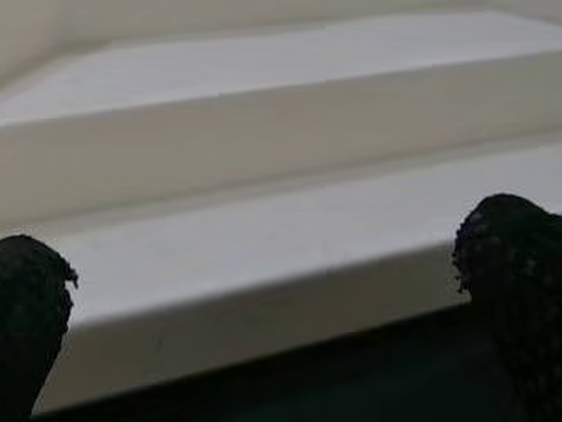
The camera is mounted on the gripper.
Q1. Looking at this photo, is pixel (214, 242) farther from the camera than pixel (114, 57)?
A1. No.

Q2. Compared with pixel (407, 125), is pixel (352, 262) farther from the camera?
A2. No.

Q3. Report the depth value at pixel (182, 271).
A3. 13.6 centimetres.

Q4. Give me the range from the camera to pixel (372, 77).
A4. 15.3 centimetres.

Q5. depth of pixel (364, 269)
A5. 13.1 centimetres.

